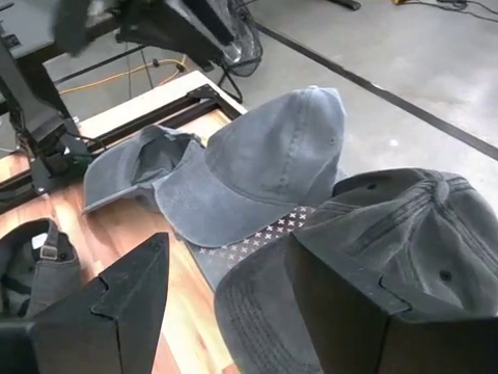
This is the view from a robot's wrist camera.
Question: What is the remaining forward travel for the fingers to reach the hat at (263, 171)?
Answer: 25.4 centimetres.

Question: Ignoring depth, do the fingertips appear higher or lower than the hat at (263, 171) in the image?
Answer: Lower.

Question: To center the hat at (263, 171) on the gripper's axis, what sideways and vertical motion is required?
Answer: Right: 5.6 centimetres, down: 5.8 centimetres.

